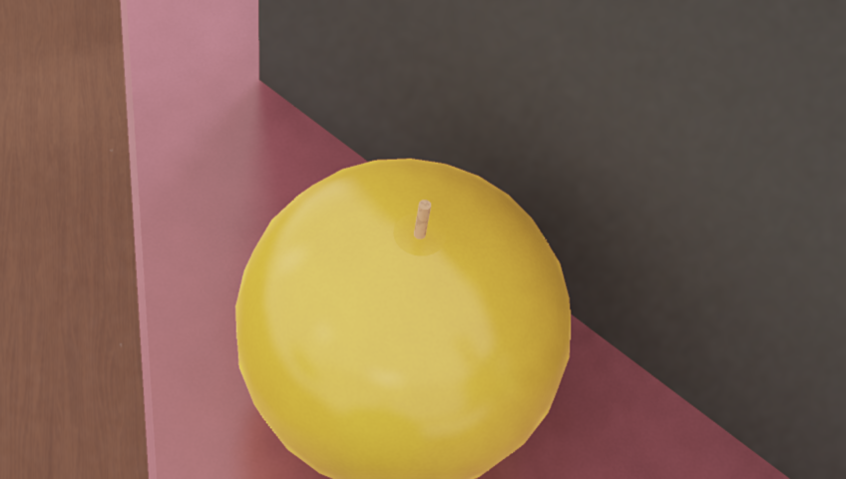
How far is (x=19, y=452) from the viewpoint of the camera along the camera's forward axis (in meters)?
1.253

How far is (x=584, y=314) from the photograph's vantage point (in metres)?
0.324

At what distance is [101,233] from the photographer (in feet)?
4.681

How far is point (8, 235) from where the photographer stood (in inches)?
55.54

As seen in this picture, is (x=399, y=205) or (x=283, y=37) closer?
(x=399, y=205)

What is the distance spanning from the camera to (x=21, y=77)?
1557 mm

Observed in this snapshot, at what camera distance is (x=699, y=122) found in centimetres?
25.3

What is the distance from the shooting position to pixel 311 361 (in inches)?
9.63

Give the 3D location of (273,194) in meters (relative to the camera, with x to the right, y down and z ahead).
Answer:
(-0.043, -0.013, 0.342)

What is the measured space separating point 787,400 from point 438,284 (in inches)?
3.94

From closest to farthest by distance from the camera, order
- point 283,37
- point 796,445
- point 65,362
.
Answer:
point 796,445 < point 283,37 < point 65,362

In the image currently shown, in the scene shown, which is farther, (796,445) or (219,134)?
(219,134)

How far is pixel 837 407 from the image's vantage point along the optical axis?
27.7cm

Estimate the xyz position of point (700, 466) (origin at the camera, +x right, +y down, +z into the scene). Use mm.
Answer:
(71, 58, 305)

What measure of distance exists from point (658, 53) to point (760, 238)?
0.047 m

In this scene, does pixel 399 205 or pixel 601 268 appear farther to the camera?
pixel 601 268

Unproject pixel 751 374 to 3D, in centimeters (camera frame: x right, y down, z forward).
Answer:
(8.0, 3.3, 29.1)

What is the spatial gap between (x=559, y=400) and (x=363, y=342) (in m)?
0.088

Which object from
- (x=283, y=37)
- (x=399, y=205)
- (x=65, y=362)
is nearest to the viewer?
(x=399, y=205)

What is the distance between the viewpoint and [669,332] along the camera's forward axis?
303 millimetres

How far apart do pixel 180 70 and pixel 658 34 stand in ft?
0.564

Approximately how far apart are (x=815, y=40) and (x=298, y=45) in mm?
162

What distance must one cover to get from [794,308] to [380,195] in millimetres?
97
